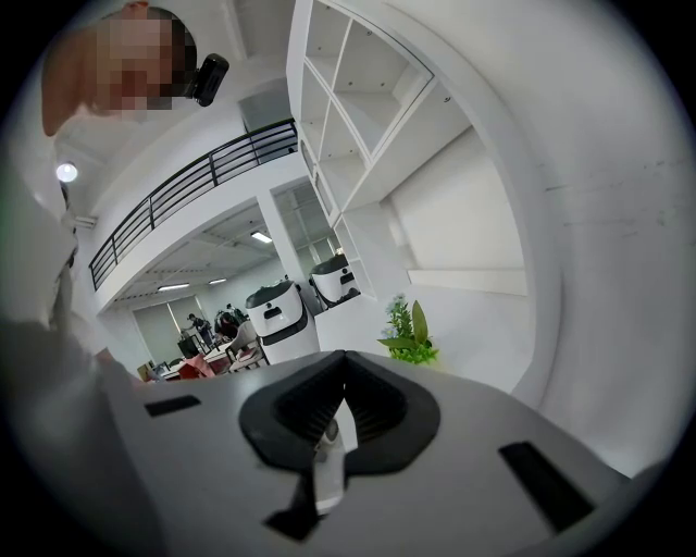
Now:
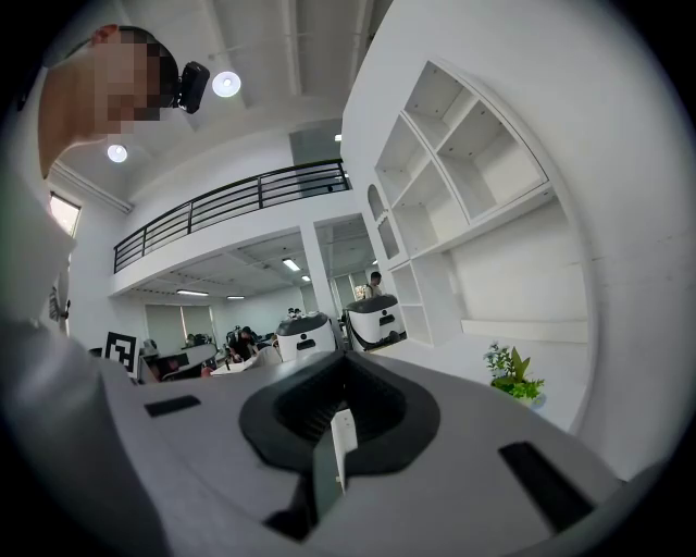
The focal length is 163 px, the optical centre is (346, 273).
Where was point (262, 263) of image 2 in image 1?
[232, 241]
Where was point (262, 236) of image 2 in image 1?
[222, 214]
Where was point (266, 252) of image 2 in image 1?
[234, 229]
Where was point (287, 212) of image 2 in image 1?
[242, 184]
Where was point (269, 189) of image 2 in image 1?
[221, 165]
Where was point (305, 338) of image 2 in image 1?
[270, 307]
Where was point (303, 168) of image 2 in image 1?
[255, 134]
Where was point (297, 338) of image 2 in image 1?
[263, 308]
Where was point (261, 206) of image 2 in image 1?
[216, 183]
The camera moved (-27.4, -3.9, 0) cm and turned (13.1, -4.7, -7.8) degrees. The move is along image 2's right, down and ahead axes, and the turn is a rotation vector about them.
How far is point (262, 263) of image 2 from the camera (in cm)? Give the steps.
Same point in image 1: (232, 241)
Lens distortion: too large to triangulate
Depth by eye ≈ 358.5 cm
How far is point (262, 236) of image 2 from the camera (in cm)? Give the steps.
Same point in image 1: (222, 214)
Lens distortion: too large to triangulate
Depth by eye ≈ 231.0 cm
